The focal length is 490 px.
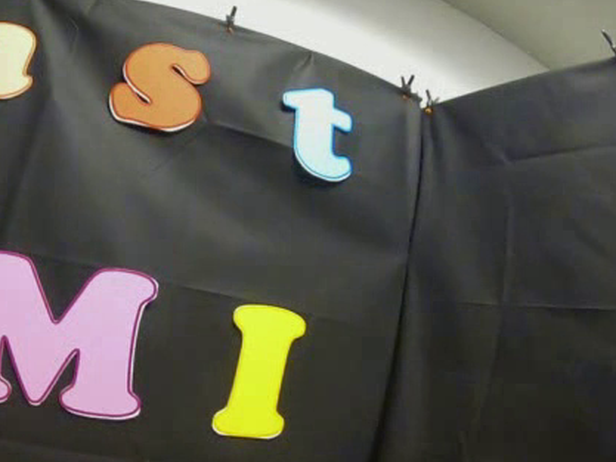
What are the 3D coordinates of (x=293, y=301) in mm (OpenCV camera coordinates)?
(-30, 172, 1007)

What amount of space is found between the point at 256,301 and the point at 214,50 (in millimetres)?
751

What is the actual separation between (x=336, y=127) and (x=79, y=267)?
797 millimetres

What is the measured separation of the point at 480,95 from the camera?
1368 millimetres

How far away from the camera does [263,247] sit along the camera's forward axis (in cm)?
101.2

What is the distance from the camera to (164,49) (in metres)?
1.062

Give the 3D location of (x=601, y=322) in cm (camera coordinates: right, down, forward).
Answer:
(61.2, 16.8, 81.0)

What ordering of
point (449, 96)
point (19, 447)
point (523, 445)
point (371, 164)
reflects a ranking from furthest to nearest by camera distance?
1. point (449, 96)
2. point (371, 164)
3. point (523, 445)
4. point (19, 447)

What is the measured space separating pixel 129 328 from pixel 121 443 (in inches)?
9.80

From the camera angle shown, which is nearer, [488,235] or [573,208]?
[573,208]

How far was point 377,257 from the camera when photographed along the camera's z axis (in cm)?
119.1

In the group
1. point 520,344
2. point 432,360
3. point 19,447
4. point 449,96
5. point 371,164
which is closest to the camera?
point 19,447

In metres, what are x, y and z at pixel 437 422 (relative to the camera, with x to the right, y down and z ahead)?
(0.314, 0.465, 0.957)

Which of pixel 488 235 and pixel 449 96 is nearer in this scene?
pixel 488 235

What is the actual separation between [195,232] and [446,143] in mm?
858

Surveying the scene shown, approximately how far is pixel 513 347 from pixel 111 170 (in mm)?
938

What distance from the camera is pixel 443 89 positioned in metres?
1.810

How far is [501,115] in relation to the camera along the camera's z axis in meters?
1.272

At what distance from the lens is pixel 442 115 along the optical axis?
1459 millimetres

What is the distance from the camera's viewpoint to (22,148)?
807 mm

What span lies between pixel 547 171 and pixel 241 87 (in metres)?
0.795

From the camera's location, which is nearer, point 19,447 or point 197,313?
point 19,447

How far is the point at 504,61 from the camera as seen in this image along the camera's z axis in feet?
7.548
